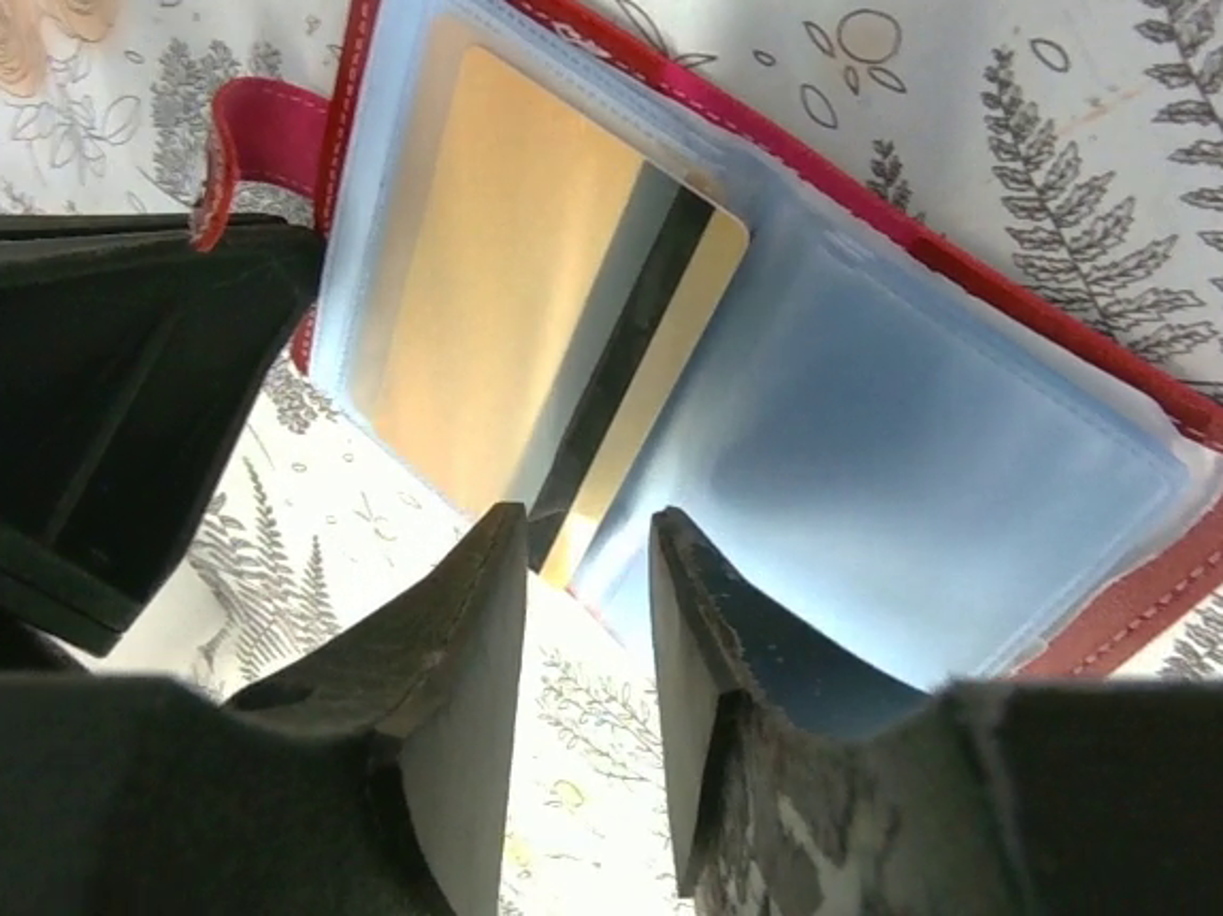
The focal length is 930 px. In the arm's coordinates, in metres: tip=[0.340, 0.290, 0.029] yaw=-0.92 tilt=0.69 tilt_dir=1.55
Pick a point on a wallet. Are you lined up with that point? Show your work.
Wallet: pixel (638, 324)
Going straight down, the gripper lands at: (634, 488)
Offset right in the picture: about 0.001 m
Offset up in the picture: about 0.032 m
Picture right, in the arm's axes = (cos(yaw), sin(yaw)) = (cos(-0.92), sin(-0.92)) = (0.606, -0.796)
Picture up, in the arm's axes = (-sin(yaw), cos(yaw)) = (0.796, 0.606)
Move = offset right * picture right + offset up * picture up = 0.001 * (0.606, -0.796) + 0.032 * (0.796, 0.606) = (0.026, 0.019) m
Goal = tip + move = (0.340, 0.290) + (0.026, 0.019) = (0.366, 0.309) m
Length of the move = sqrt(0.026^2 + 0.019^2) = 0.032 m
Lined up (within 0.02 m)? 0.032 >= 0.02, so no
